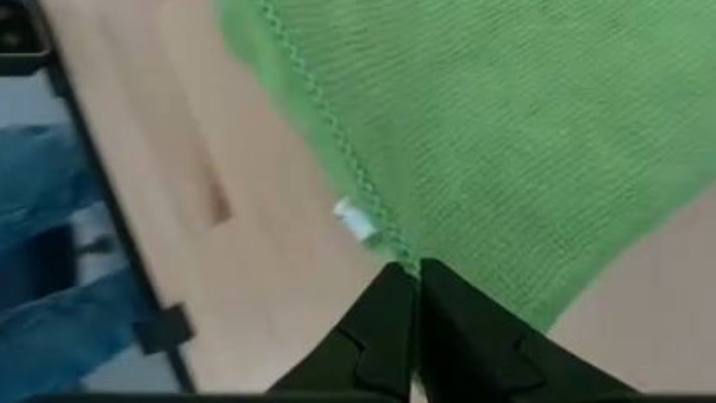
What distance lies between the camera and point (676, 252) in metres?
0.212

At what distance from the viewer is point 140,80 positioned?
33.4 cm

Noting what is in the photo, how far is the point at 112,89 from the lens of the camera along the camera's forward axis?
1.141 ft

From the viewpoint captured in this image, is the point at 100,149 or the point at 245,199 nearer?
the point at 245,199

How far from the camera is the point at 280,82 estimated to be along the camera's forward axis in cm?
28.4

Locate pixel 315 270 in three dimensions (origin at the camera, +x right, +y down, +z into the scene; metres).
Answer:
(-0.023, 0.038, 0.298)

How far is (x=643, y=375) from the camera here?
0.744 ft

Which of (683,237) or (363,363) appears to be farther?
(683,237)

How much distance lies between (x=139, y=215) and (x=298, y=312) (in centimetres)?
13.5

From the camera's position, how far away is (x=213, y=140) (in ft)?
1.034

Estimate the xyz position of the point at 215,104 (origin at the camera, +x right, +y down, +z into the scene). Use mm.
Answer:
(-82, -56, 309)

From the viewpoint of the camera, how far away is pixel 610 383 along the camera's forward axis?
0.200 feet

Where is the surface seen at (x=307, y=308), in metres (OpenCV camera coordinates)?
(-0.029, 0.061, 0.307)

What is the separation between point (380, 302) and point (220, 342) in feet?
0.942

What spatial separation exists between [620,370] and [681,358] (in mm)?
24

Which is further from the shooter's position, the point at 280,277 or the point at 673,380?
the point at 280,277

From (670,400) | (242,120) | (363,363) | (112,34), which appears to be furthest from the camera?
(112,34)

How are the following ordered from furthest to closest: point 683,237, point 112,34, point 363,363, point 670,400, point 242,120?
1. point 112,34
2. point 242,120
3. point 683,237
4. point 363,363
5. point 670,400

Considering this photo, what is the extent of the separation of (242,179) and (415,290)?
0.235 m

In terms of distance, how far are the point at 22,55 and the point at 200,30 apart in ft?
0.436

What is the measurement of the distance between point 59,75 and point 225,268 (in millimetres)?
184

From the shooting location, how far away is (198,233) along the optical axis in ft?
1.103

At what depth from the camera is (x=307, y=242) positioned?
297mm
